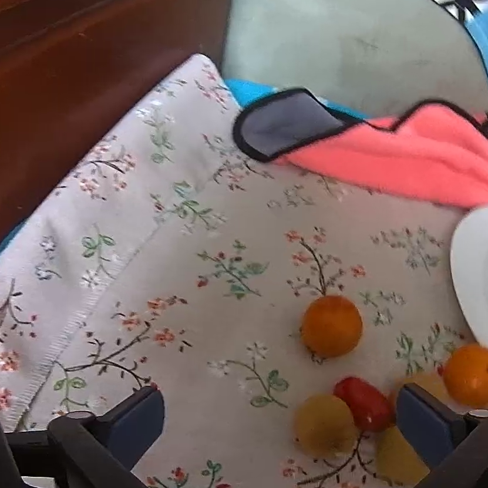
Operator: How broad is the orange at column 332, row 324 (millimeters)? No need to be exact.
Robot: 31 mm
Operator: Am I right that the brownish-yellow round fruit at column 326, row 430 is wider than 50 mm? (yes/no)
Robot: no
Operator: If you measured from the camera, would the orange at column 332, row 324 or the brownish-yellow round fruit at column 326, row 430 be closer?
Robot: the brownish-yellow round fruit
